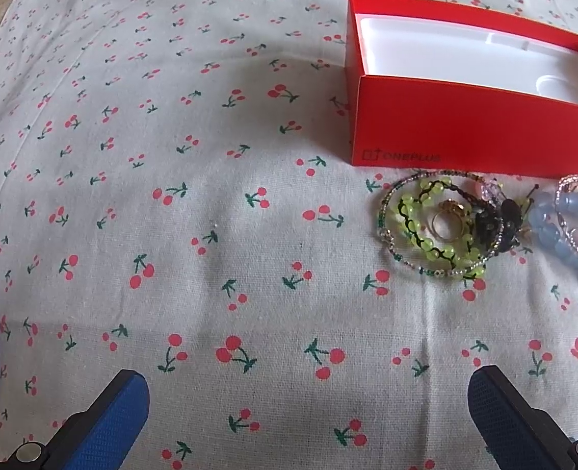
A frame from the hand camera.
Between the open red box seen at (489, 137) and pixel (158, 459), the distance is 21 cm.
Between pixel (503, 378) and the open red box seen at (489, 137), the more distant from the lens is the open red box seen at (489, 137).
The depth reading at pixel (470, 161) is 18 cm.
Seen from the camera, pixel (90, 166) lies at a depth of 21 cm.
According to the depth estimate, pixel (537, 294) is 15 cm from the camera.
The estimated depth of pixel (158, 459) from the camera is 13 cm.
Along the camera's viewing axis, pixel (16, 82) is 34 cm out.
